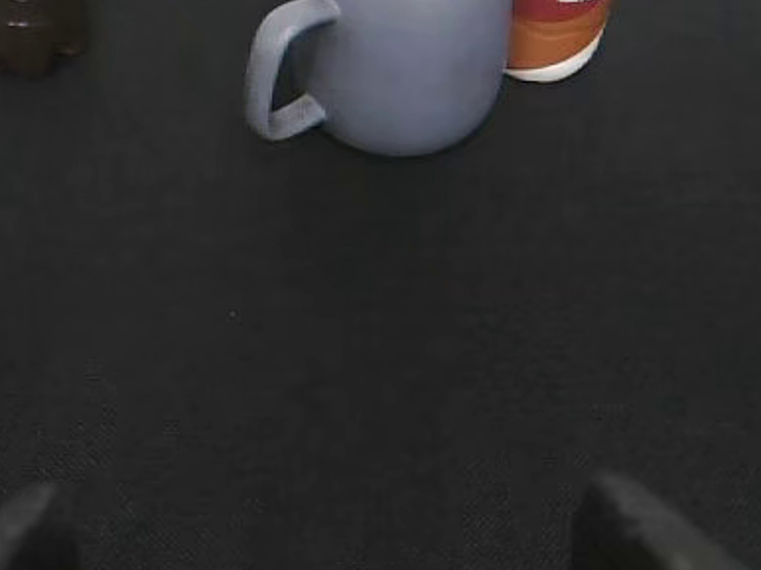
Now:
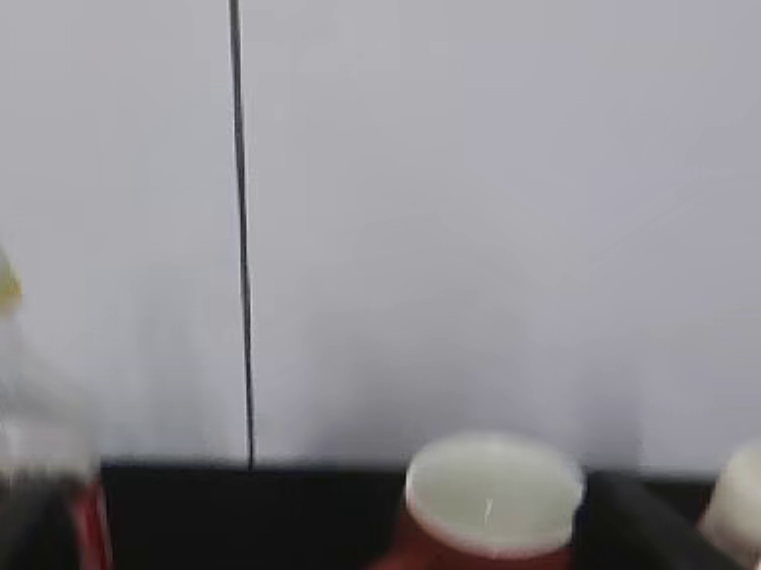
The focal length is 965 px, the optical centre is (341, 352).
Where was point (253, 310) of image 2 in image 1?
out of view
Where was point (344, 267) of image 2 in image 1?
out of view
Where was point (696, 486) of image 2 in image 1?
out of view
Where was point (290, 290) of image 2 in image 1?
out of view
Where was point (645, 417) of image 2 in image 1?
out of view
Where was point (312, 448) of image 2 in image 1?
out of view
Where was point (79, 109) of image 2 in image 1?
out of view
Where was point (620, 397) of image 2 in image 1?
out of view
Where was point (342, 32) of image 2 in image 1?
out of view
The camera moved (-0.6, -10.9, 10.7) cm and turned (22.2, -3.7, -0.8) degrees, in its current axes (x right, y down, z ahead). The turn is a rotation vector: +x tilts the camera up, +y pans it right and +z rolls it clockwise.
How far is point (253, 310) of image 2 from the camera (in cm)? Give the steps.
In image 1: out of view, so can't triangulate
Depth by eye ≈ 57.8 cm
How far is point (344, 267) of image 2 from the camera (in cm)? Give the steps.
In image 1: out of view, so can't triangulate
Depth by eye ≈ 56.1 cm
